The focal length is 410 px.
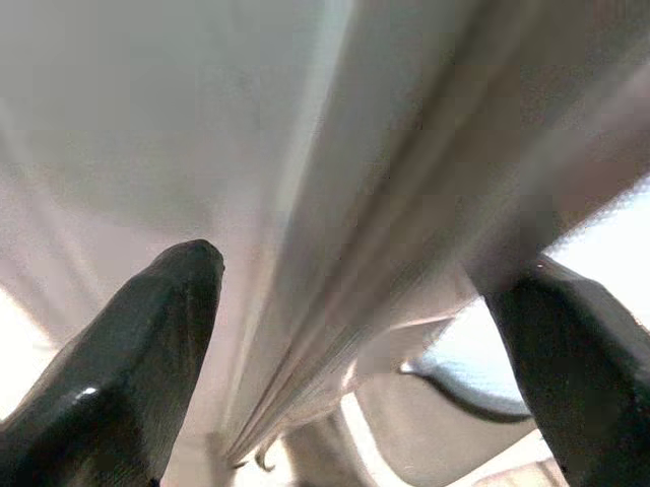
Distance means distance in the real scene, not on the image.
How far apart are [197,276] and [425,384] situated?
17.08 inches

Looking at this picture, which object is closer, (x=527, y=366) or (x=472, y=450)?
(x=527, y=366)

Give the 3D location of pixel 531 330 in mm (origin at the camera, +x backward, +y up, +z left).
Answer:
(-81, -18, -41)

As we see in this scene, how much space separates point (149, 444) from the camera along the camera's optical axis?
0.06m

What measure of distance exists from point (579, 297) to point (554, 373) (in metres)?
0.02

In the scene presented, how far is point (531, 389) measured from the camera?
8.2 centimetres

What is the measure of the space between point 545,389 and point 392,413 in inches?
15.73

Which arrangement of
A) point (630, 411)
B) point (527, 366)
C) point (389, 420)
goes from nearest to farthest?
point (630, 411)
point (527, 366)
point (389, 420)

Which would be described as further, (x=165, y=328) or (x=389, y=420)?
(x=389, y=420)

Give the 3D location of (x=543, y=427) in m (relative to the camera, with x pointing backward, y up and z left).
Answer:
(-0.082, -0.038, -0.044)

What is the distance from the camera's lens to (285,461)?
2.512 feet

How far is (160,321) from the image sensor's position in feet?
0.21

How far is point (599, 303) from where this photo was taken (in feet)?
0.22

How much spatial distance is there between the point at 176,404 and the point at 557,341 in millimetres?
69

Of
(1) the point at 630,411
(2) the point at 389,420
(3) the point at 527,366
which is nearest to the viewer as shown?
(1) the point at 630,411

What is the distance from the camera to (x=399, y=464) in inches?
16.56

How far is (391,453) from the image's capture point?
42.5cm

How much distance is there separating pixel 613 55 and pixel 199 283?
4.79 inches

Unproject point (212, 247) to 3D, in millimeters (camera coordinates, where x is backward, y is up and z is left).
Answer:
(-94, -2, 26)

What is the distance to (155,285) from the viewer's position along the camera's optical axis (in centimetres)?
6.9

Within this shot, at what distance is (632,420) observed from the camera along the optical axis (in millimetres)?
62

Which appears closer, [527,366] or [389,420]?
[527,366]
